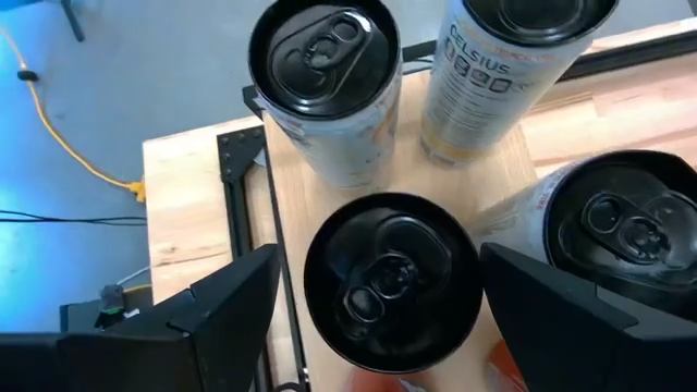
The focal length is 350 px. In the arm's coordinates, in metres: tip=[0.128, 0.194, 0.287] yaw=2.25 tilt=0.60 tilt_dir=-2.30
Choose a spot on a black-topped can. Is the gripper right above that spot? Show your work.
Black-topped can: at (393, 277)
Going straight down, the gripper lands at: (383, 260)
Offset right in the image ~ 0.003 m
Offset up in the image ~ -0.006 m
Image right, in the arm's axes = (cos(yaw), sin(yaw)) = (cos(2.25), sin(2.25)) = (-0.628, 0.778)
Image up, in the arm's axes = (-sin(yaw), cos(yaw)) = (-0.778, -0.628)
Move = offset right * image right + offset up * image up = 0.003 * (-0.628, 0.778) + (-0.006) * (-0.778, -0.628) = (0.003, 0.006) m
New position = tip + move = (0.128, 0.194) + (0.003, 0.006) = (0.131, 0.200) m
Distance to move = sqrt(0.003**2 + 0.006**2) = 0.007 m
Lined up (within 0.02 m)? 0.007 < 0.02, so yes
